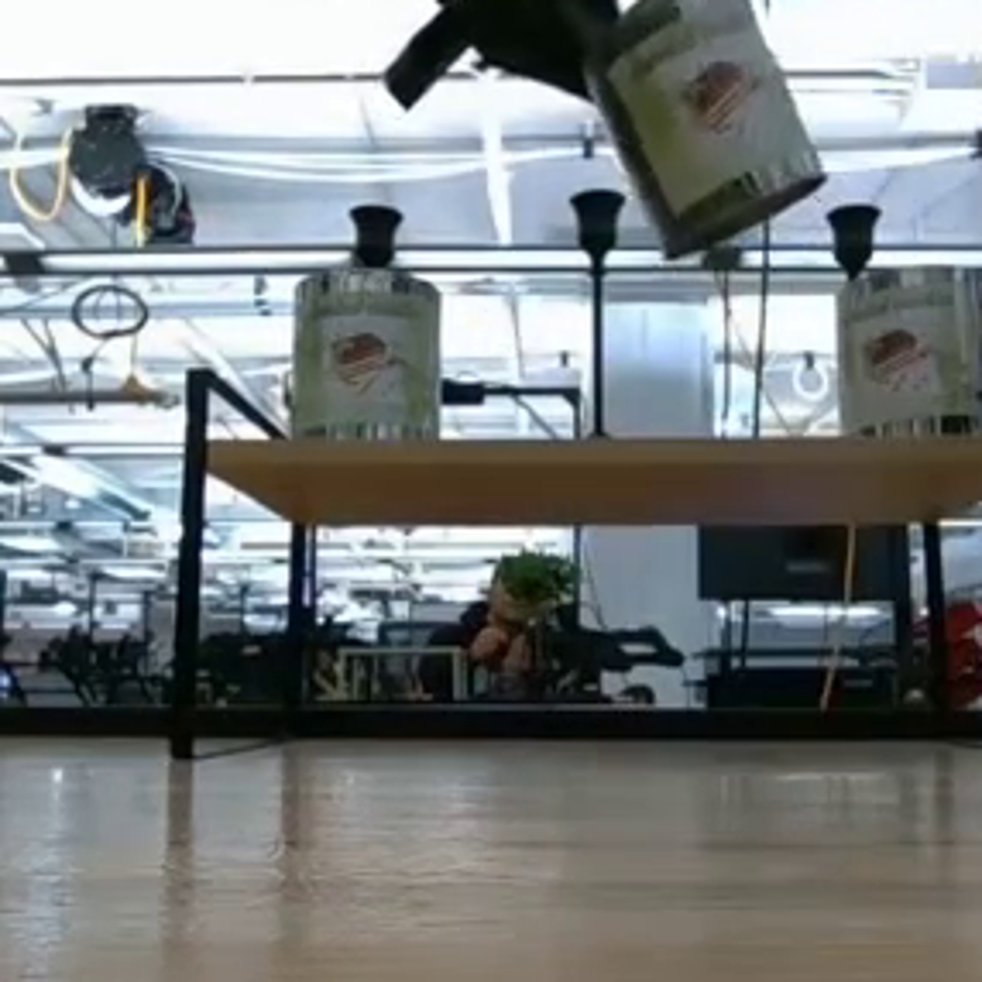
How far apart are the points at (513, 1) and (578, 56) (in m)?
0.043
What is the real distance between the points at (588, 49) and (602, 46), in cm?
0.8
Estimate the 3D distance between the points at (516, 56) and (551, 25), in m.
0.026
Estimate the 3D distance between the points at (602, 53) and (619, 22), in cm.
2.0
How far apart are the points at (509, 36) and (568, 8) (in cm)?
3.1
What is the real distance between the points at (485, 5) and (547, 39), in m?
0.030
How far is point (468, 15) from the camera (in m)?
0.498
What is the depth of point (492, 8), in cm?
49.1
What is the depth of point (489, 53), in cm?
49.8
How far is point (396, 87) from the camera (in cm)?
54.0
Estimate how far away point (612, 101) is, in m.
0.511
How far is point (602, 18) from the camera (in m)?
0.491
